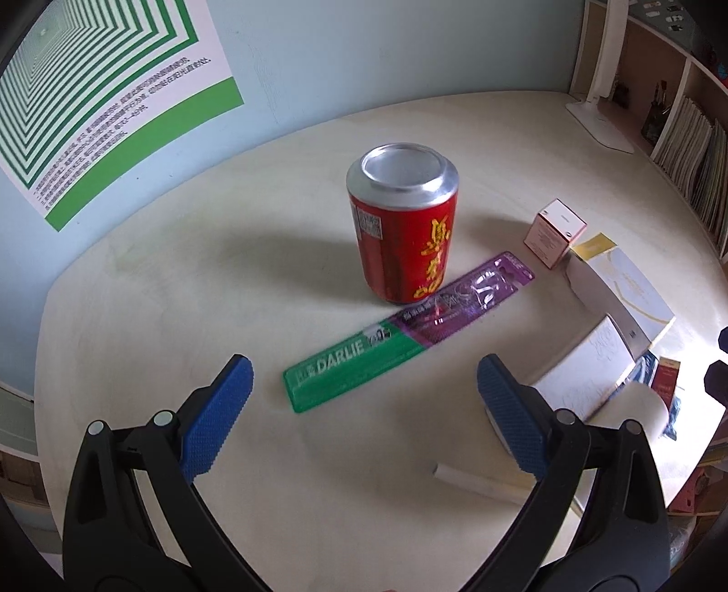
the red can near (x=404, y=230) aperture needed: 63 mm.
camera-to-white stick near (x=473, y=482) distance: 151 mm.
